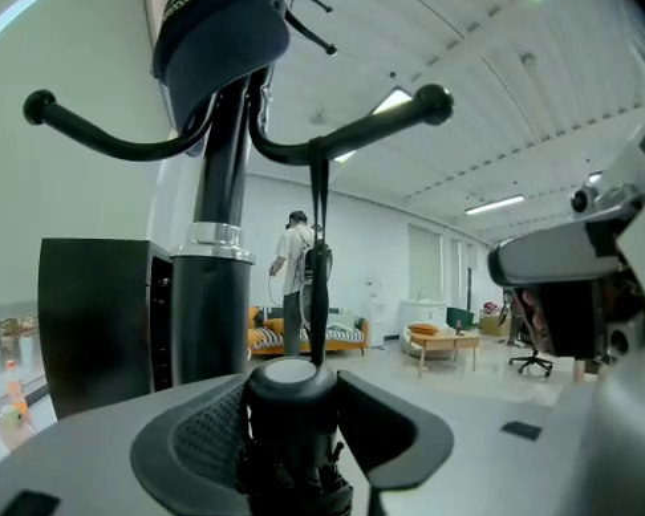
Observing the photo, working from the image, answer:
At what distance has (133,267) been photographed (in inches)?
13.95

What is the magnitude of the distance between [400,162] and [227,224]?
347.0 cm

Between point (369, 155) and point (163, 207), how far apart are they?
9.055ft

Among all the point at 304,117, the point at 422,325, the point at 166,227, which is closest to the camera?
the point at 166,227

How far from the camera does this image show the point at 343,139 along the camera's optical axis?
9.5cm

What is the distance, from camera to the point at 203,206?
0.11 m

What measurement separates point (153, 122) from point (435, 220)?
216.75 inches

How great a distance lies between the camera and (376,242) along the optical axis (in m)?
3.89

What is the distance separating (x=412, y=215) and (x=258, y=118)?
493.1 cm

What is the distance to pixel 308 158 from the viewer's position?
0.10 meters

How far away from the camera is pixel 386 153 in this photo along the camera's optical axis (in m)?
2.80

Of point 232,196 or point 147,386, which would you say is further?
point 147,386

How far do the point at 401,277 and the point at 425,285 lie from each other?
32.57 inches

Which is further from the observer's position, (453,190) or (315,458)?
(453,190)

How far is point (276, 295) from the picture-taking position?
291.9 centimetres

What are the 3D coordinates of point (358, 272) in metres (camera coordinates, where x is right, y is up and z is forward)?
(0.660, -0.256, 3.607)

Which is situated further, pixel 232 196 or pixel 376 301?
pixel 376 301

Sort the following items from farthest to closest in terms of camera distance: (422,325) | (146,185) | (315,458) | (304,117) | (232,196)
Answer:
(422,325) → (304,117) → (146,185) → (232,196) → (315,458)

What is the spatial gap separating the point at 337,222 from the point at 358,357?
7.476 ft

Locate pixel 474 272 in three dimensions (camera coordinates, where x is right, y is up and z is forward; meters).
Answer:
(4.365, -0.312, 5.160)

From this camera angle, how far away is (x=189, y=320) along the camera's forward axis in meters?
0.09

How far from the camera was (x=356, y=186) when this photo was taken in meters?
3.73

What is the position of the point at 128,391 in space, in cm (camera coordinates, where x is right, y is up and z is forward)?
(-48.2, -33.0, 29.1)
